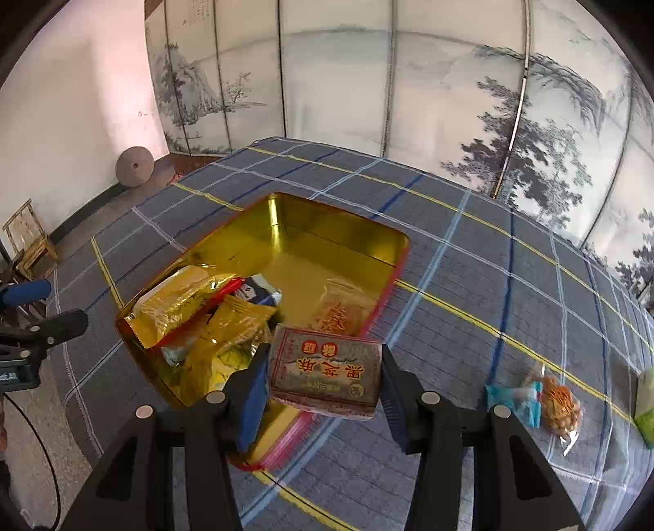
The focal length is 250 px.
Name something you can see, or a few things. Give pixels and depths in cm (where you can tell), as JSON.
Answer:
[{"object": "brown rectangular wrapped snack block", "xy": [325, 373], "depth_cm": 9.6}, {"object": "small dark blue-and-white packet", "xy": [261, 292], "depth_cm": 20.6}, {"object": "green packet", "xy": [646, 402]}]

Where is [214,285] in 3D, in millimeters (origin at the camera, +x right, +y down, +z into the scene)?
(-81, 2, 177)

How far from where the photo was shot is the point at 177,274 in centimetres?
19.3

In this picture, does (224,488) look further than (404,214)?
No

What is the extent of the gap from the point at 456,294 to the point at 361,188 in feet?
0.791

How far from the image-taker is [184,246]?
11.55 inches

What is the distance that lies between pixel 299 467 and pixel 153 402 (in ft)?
0.429

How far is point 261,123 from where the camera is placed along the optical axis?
1078 millimetres

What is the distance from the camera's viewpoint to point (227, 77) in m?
0.951

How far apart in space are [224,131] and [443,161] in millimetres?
1238

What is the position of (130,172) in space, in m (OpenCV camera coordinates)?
(-2.018, -1.164, 1.876)

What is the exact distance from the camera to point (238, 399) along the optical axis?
0.073m

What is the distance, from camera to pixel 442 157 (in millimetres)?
780

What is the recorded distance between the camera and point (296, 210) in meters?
0.286

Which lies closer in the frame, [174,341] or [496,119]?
[174,341]

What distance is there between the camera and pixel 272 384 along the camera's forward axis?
95mm

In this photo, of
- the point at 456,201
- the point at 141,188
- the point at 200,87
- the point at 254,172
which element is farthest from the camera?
the point at 141,188

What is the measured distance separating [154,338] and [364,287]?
190 millimetres
